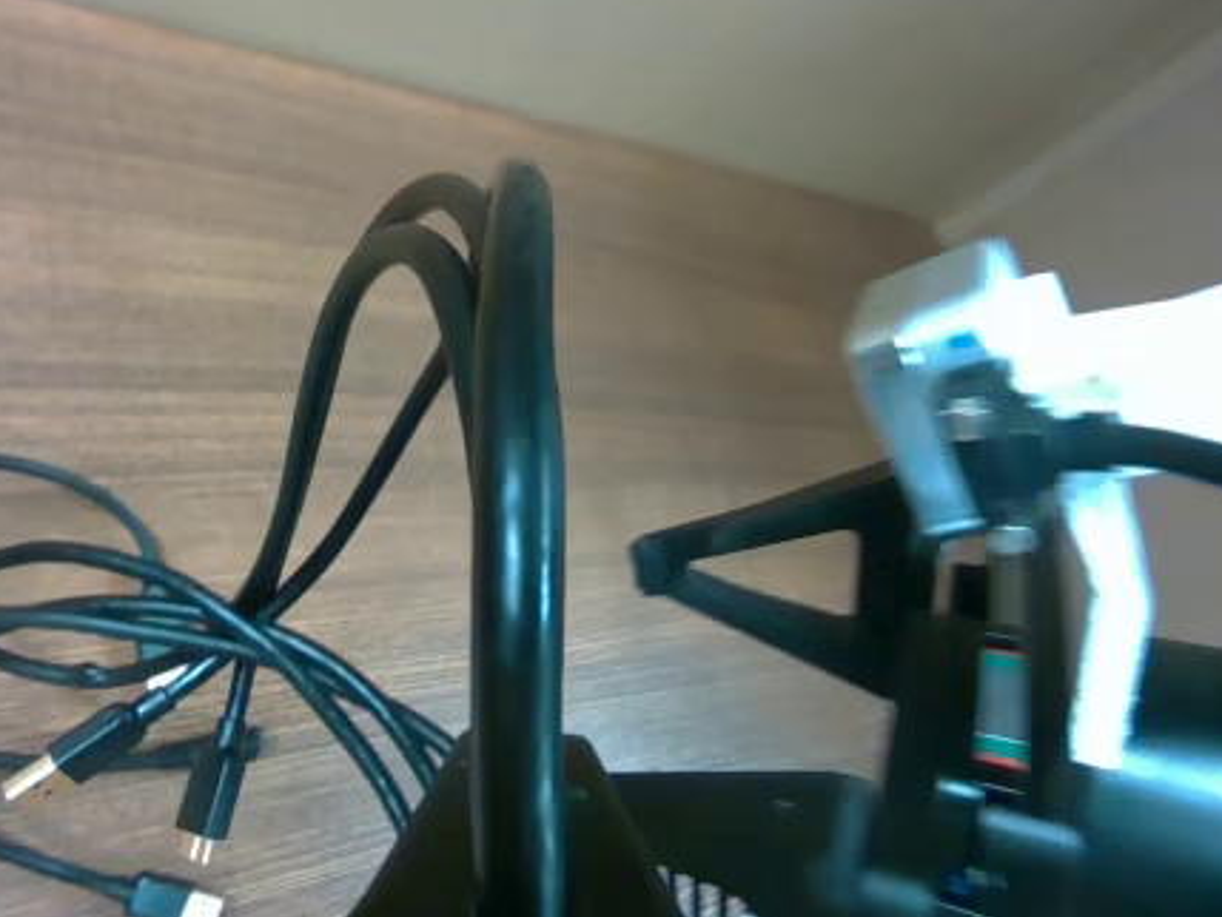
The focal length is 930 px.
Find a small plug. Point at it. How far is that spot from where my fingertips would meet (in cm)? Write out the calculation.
Where the fingertips would meet: at (521, 779), depth ~ 9.5 cm
Small plug: at (172, 904), depth ~ 32.5 cm
Forward = object depth - fingertip depth = 32.5 - 9.5 = 23.0 cm
Right of the fingertips ~ -12.6 cm
Down from the fingertips ~ 12.7 cm
Distance = sqrt(forward**2 + right**2 + down**2) = sqrt(23.0**2 + (-12.6)**2 + 12.7**2) = 29.1 cm
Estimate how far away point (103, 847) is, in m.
0.33
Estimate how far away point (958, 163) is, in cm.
88.0
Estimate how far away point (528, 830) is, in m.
0.07
